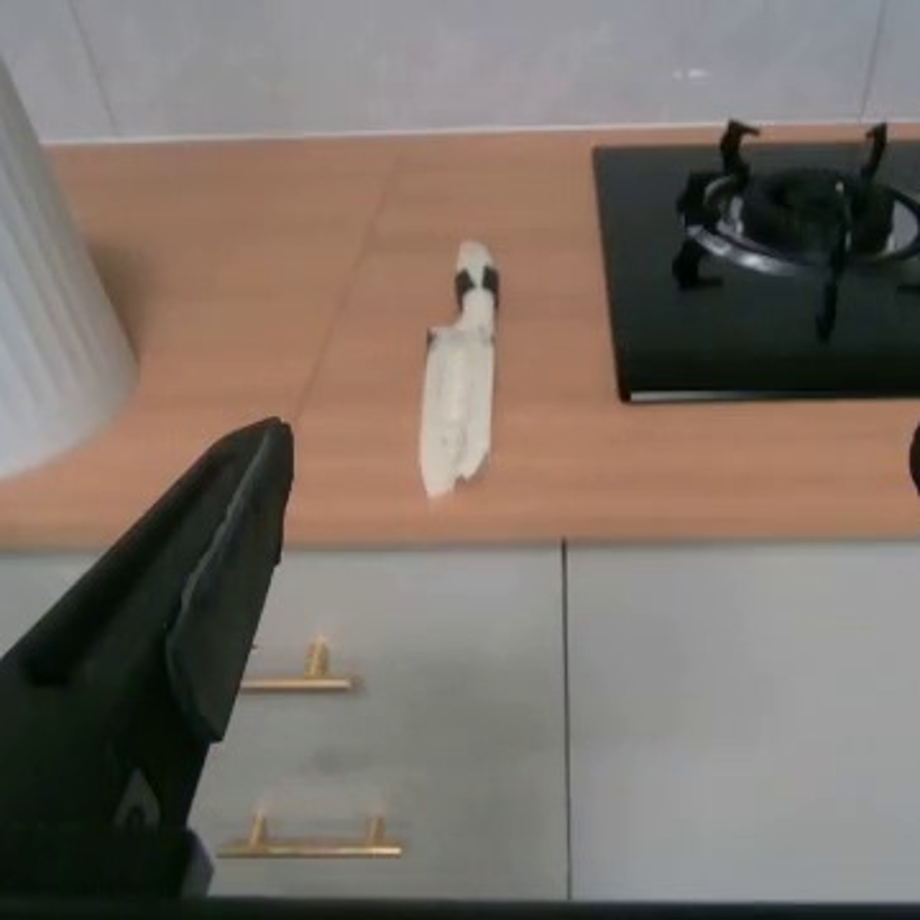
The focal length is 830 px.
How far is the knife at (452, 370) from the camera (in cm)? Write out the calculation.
True span ≈ 4.3 cm
Endpoints: (426, 369), (495, 372)
Apparent span = √((495 − 426)² + (372 − 369)²) = 69 px
Distance = focal length × true span / apparent span = 830 × 4.3 / 69 = 51.7 cm
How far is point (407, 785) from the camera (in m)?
0.66
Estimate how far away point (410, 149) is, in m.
0.84
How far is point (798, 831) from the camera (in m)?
0.74
